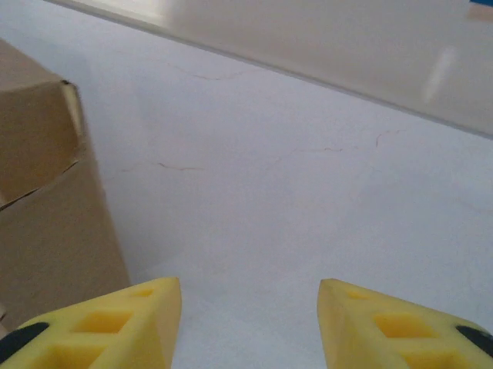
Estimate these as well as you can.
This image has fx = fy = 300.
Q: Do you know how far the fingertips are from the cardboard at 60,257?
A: The fingertips are 5.4 inches from the cardboard at 60,257.
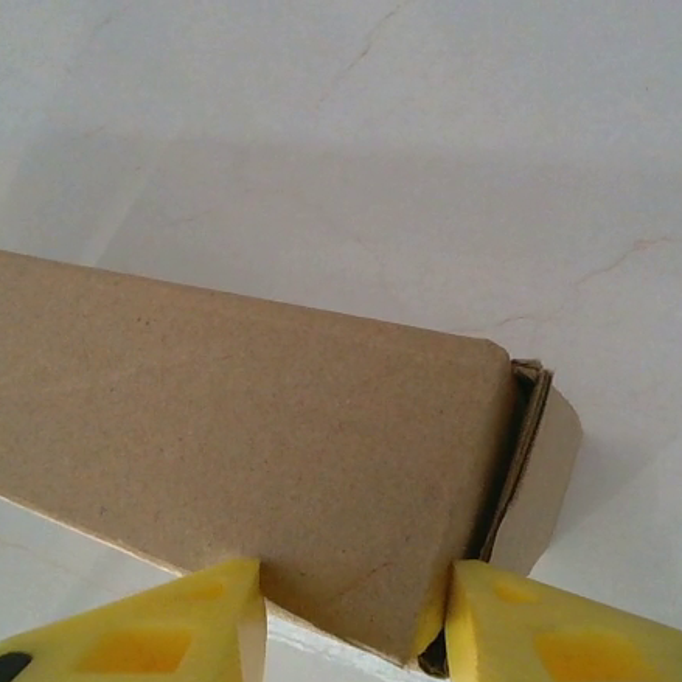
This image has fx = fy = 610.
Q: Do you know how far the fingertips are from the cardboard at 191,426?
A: The fingertips are 1.8 inches from the cardboard at 191,426.
